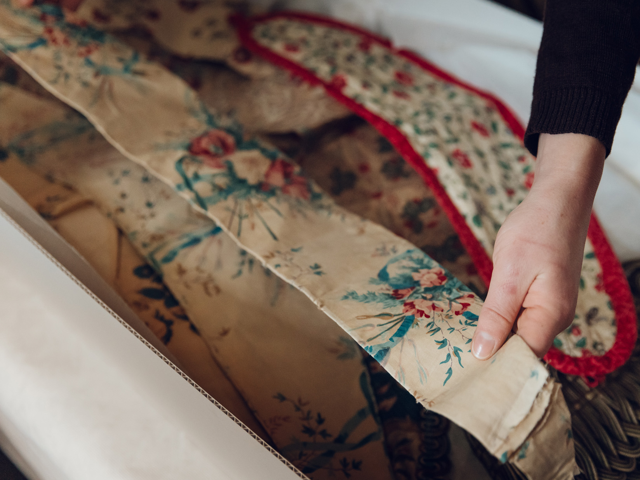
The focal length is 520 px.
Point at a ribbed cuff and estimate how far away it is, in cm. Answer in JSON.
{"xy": [574, 115], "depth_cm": 45.0}
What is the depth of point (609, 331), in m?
0.516
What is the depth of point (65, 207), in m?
0.536
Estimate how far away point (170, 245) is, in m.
0.523
